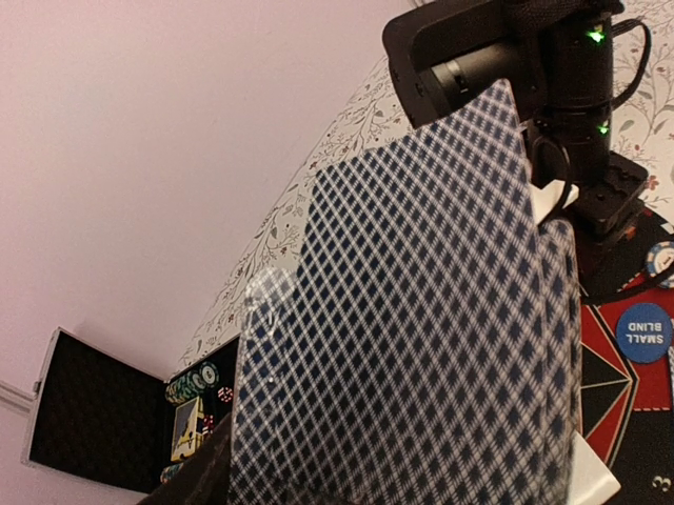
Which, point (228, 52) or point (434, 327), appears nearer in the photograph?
point (434, 327)

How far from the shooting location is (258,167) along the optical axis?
635 millimetres

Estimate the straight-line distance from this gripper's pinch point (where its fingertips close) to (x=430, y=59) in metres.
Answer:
0.137

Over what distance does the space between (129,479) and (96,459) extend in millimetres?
55

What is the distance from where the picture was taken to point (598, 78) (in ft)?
0.433

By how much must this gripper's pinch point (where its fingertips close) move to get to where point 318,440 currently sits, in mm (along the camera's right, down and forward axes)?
(-4, -12, -26)

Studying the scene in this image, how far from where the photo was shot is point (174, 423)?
0.466 metres

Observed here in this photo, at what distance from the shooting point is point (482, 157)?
0.069 meters

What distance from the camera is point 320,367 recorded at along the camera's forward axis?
0.075 metres

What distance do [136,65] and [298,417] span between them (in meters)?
0.594

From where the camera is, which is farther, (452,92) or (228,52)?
(228,52)

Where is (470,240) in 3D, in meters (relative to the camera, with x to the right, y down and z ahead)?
(0.026, -0.001, 0.065)

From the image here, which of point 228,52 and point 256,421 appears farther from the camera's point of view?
point 228,52

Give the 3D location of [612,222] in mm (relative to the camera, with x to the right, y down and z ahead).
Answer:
(163, -15, 167)

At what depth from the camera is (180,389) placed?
0.479 meters

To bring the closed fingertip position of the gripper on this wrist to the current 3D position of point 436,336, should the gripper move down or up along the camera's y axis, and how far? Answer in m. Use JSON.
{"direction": "up", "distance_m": 0.036}

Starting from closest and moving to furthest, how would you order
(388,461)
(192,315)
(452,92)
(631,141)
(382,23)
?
1. (388,461)
2. (452,92)
3. (631,141)
4. (192,315)
5. (382,23)

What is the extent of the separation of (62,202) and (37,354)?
259 mm

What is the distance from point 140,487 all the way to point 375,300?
0.524m

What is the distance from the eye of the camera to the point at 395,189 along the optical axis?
0.264ft

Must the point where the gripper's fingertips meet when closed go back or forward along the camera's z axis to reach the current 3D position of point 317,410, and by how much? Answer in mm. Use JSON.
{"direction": "back", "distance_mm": 23}

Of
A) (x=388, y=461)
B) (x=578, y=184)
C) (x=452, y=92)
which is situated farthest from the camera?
(x=578, y=184)

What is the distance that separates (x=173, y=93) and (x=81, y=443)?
0.542 metres

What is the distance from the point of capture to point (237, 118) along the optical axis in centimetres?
59.0

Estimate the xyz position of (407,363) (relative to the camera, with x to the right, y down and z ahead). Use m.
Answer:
(0.014, 0.022, 0.064)

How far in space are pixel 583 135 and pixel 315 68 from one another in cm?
60.6

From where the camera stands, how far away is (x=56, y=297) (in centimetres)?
45.4
